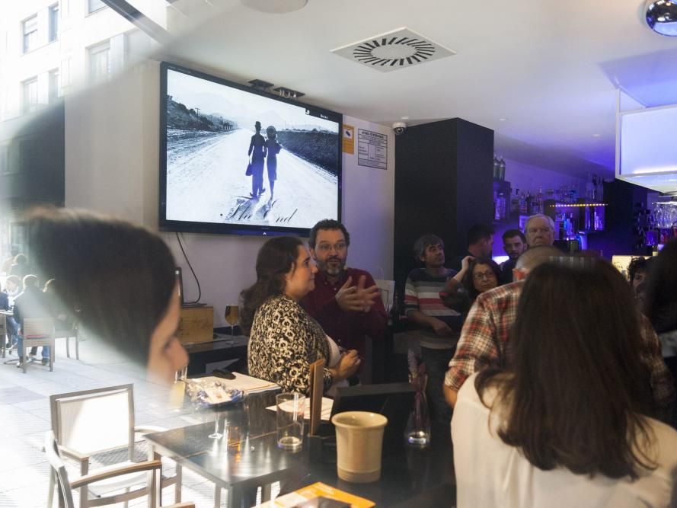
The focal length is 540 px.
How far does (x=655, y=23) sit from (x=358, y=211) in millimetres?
2652

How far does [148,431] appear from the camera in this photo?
4.51 feet

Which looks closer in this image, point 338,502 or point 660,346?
point 338,502

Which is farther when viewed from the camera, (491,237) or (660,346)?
(491,237)

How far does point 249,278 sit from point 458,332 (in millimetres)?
1466

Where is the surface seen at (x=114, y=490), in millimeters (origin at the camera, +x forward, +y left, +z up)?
(2028, 842, -888)

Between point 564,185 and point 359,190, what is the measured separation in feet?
15.0

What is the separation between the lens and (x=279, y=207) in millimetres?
3712

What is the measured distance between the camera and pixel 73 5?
247 millimetres

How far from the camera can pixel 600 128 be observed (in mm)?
5144

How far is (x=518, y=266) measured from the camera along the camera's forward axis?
1637mm

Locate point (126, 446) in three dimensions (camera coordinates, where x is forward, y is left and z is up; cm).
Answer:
(157, 62, -56)

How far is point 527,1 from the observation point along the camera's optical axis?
2.50 metres

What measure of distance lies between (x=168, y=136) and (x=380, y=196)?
2511 mm

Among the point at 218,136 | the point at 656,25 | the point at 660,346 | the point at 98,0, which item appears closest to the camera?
the point at 98,0

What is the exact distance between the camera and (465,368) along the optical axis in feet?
5.79

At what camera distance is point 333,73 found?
3.48 meters

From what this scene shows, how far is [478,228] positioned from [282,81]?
167 centimetres

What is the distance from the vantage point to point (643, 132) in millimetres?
4089

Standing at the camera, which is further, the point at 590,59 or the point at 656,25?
the point at 590,59

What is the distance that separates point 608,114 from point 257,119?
3036 millimetres

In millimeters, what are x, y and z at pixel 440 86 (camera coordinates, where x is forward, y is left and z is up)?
(3785, -706, 1160)

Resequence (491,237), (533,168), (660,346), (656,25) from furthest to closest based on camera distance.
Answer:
(533,168)
(491,237)
(656,25)
(660,346)
